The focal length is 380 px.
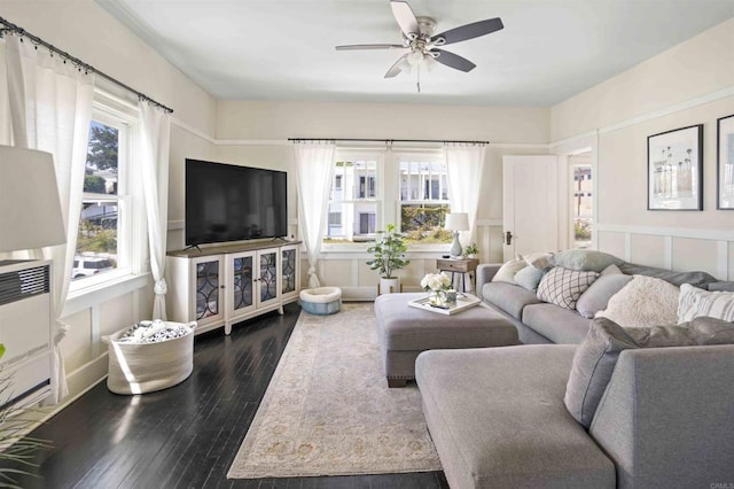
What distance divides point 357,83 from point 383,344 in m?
3.08

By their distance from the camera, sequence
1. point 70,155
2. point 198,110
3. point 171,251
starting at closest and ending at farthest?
1. point 70,155
2. point 171,251
3. point 198,110

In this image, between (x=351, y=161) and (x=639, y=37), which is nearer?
(x=639, y=37)

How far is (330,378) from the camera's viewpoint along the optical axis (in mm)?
2844

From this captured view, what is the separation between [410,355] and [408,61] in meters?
2.34

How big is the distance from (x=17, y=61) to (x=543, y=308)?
3895mm

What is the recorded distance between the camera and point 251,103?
16.8 ft

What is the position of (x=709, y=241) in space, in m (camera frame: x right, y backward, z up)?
(2.78, -3.07, 0.02)

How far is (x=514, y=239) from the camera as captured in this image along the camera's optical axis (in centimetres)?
527

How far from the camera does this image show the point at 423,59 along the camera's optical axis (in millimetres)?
3070

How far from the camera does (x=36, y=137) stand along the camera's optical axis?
80.0 inches

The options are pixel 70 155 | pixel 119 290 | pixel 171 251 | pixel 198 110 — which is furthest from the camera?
pixel 198 110

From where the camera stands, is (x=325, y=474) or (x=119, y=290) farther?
(x=119, y=290)

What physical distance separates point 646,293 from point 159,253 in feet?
12.9

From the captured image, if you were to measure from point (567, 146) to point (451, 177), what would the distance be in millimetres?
1540

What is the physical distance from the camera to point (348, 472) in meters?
1.81

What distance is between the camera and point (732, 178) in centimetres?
287

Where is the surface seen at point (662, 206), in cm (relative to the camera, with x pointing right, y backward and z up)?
(273, -350, 36)

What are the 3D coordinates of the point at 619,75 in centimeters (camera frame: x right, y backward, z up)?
(270, -404, 181)

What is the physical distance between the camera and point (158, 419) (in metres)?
2.27

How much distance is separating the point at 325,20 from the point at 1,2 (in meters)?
1.93

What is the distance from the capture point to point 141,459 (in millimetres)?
1903

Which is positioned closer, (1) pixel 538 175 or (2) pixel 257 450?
(2) pixel 257 450
